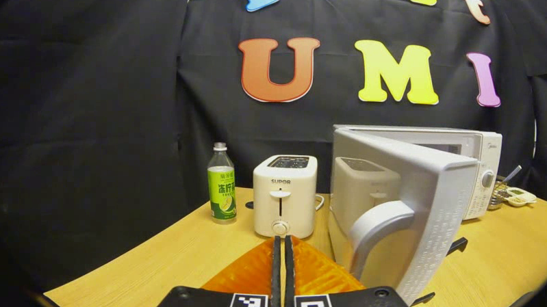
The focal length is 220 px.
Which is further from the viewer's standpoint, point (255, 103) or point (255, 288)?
point (255, 103)

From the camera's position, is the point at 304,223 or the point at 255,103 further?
the point at 255,103

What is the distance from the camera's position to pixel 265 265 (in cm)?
10.9

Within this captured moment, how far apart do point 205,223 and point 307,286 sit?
0.435 m

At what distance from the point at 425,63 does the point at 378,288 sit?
37.69 inches

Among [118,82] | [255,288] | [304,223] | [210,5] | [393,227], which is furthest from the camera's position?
[210,5]

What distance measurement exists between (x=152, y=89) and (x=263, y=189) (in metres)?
0.640

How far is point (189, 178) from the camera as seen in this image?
879 mm

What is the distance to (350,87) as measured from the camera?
743 millimetres

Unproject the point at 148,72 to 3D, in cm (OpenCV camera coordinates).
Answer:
(-47.8, -33.4, 67.7)

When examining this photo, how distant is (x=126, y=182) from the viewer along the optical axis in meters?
0.635

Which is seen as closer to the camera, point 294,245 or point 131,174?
point 294,245

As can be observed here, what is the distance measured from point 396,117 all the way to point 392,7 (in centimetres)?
59.0

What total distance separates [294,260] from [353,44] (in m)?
0.879

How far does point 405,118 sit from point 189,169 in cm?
89.8

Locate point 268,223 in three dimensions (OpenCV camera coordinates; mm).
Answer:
(-12, 157, 409)

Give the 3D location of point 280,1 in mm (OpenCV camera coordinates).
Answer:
(14, -756, 739)

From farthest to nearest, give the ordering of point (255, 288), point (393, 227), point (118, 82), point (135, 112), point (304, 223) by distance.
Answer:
1. point (135, 112)
2. point (118, 82)
3. point (304, 223)
4. point (393, 227)
5. point (255, 288)

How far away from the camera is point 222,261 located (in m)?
0.328

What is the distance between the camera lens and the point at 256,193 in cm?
40.8

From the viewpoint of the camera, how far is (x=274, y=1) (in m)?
0.745

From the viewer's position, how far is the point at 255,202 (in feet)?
1.361

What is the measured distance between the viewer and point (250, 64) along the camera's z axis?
791mm
